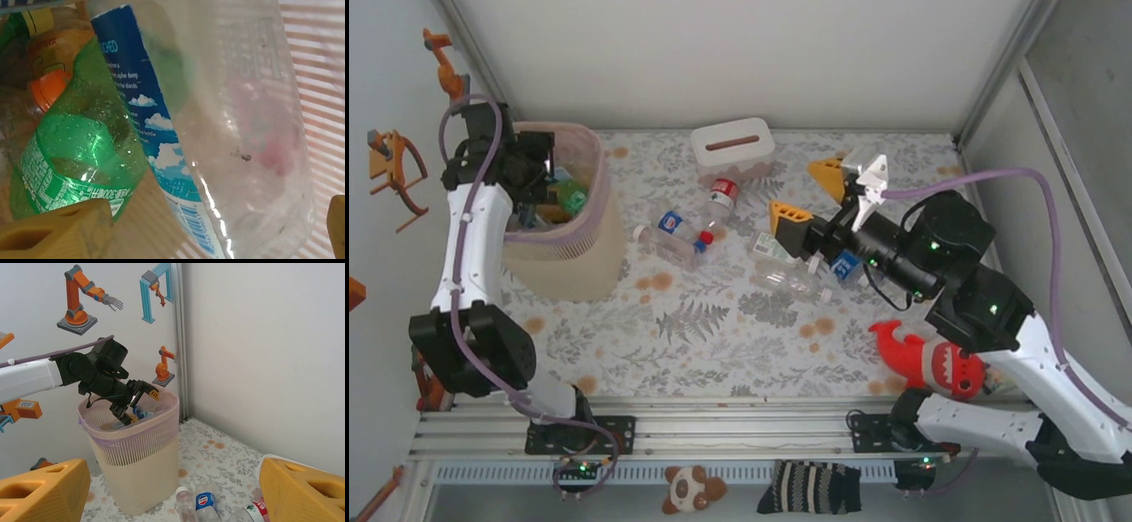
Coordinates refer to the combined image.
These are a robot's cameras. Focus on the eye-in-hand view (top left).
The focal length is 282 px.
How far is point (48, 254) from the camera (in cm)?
6.2
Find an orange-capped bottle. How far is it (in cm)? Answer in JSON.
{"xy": [49, 87], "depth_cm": 16.5}
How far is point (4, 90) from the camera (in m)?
0.168
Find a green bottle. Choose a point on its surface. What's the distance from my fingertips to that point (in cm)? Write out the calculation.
Where the fingertips would meet: at (219, 210), depth: about 9.3 cm
Green bottle: at (81, 148), depth: about 12.8 cm
Ahead = object depth - fingertip depth = 12.8 - 9.3 = 3.5 cm
Right of the fingertips: about -6.2 cm
Down from the fingertips: about -1.5 cm
Distance = sqrt(ahead^2 + right^2 + down^2) = sqrt(3.5^2 + (-6.2)^2 + (-1.5)^2) = 7.3 cm
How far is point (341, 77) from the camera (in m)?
0.106
